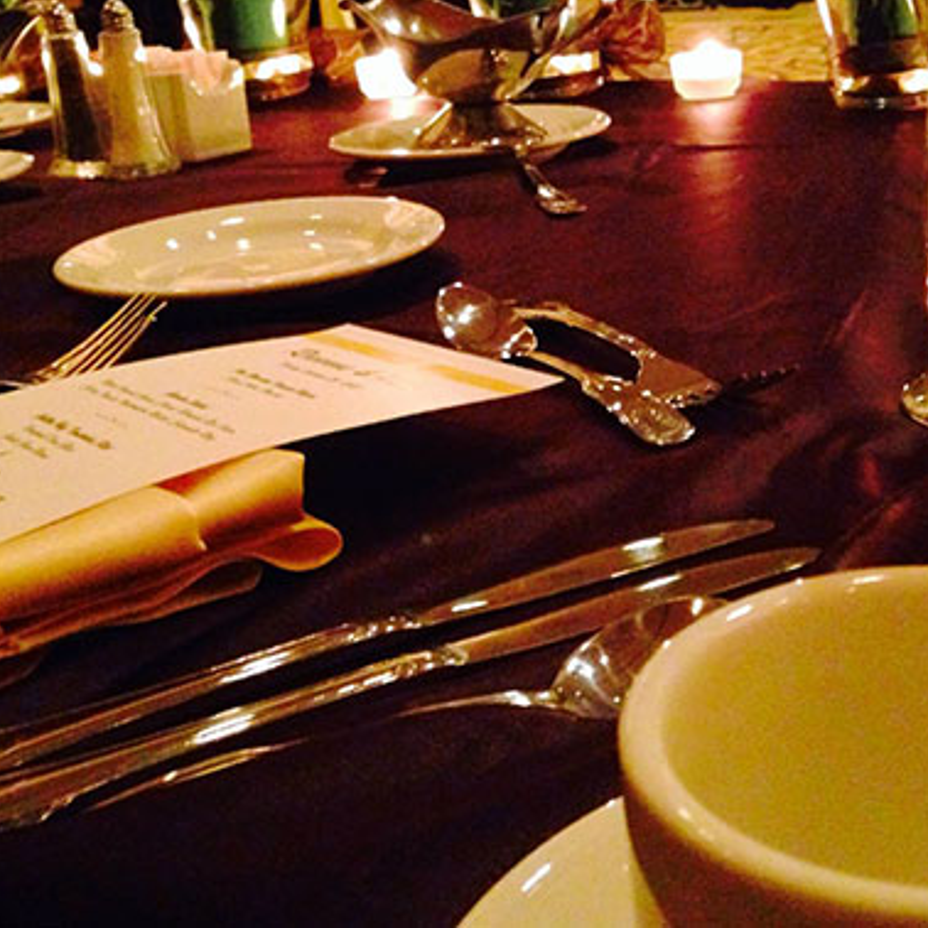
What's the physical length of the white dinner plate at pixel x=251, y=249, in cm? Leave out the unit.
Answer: 14.8
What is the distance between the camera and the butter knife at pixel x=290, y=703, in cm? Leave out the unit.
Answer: 48.5
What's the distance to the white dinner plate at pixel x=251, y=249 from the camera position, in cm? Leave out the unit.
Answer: 82.8
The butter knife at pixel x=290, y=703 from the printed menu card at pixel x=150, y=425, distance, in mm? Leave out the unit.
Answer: 118
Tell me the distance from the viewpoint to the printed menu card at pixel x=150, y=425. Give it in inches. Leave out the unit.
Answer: 22.7
